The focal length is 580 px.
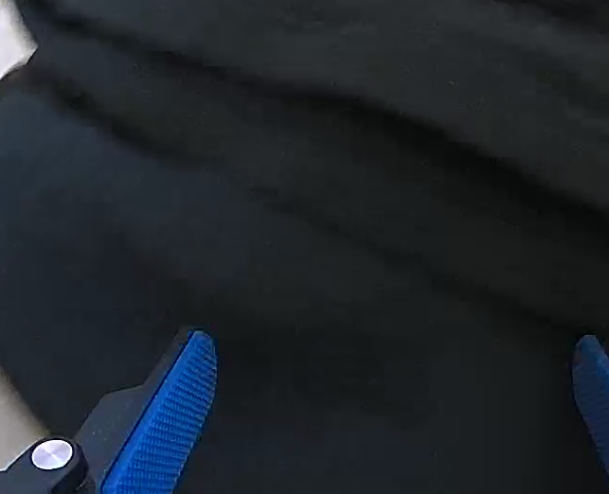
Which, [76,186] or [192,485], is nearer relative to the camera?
[192,485]

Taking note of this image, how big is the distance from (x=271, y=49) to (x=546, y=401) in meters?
0.102

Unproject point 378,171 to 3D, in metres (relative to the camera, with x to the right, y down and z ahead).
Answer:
(0.016, -0.016, 0.123)

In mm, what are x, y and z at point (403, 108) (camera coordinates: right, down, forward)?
(20, -29, 118)

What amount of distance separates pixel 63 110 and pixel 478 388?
0.142 metres

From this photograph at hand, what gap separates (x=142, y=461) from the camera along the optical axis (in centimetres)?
8.3

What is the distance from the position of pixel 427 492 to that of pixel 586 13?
0.136m

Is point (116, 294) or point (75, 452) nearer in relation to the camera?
point (75, 452)

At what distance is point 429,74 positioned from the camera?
11.9cm

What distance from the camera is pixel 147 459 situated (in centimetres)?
8.5

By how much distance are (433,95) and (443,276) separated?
0.125 ft

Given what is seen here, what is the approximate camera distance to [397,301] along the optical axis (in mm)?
119

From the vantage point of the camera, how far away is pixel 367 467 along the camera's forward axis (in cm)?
11.4

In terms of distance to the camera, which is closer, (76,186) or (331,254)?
(331,254)

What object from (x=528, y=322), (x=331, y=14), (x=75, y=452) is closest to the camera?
(x=75, y=452)

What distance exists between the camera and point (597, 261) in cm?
10.4

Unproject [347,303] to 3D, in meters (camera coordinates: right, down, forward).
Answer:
(0.009, 0.012, 0.122)

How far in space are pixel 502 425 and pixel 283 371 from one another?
0.157ft

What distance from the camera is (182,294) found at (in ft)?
0.440

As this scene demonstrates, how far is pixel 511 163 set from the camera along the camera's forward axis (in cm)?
10.8

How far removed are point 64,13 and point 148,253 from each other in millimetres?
95

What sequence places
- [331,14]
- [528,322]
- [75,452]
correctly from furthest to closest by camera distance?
[331,14]
[528,322]
[75,452]

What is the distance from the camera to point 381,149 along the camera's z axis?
12.3 centimetres
